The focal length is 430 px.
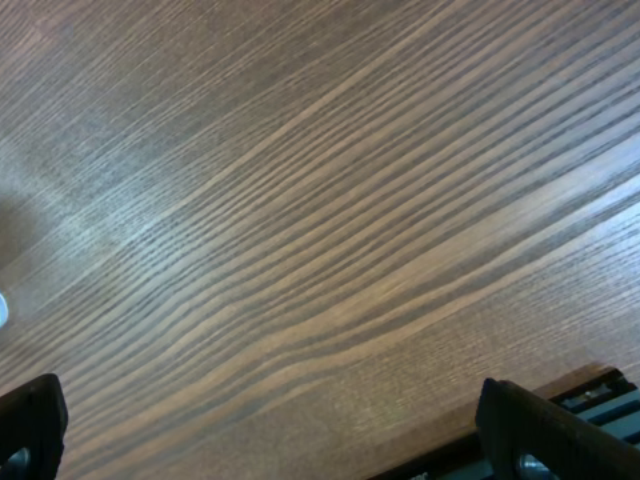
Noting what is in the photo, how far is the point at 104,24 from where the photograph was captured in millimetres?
233

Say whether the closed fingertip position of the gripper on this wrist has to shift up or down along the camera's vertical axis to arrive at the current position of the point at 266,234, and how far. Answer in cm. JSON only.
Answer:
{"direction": "up", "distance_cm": 3.8}

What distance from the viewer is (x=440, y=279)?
0.854ft

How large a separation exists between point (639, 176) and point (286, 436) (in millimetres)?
262

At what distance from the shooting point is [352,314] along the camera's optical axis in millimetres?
270

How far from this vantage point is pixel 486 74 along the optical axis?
0.751ft

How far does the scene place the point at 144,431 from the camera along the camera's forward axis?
0.31m

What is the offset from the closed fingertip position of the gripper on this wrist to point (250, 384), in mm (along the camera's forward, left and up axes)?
(196, 39, -64)

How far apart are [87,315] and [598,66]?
33.4 centimetres

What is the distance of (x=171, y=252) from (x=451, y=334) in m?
0.18

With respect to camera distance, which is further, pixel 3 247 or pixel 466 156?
pixel 3 247

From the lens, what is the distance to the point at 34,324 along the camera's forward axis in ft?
0.95

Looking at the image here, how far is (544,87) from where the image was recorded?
22.9 centimetres

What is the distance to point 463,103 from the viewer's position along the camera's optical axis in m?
0.23

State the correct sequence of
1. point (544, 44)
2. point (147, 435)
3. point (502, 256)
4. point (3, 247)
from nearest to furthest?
1. point (544, 44)
2. point (502, 256)
3. point (3, 247)
4. point (147, 435)

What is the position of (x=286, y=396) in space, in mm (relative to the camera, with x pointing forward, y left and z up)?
(291, 23, -106)

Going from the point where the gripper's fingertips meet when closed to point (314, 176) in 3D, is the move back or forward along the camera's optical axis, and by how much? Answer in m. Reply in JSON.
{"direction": "forward", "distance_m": 0.154}

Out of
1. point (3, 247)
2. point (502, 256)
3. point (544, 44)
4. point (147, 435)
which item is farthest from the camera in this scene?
point (147, 435)

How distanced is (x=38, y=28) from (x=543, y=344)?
1.149 ft

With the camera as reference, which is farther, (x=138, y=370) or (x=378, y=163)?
(x=138, y=370)

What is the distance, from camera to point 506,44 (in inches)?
8.85

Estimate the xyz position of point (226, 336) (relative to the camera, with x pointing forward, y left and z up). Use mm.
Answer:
(282, 62, -64)

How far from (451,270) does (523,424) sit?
0.18m

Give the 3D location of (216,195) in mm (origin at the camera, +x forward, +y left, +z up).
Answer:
(255, 62, 27)

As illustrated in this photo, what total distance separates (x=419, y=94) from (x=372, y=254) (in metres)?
0.09

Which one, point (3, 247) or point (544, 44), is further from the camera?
point (3, 247)

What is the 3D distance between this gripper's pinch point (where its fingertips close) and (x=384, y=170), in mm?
173
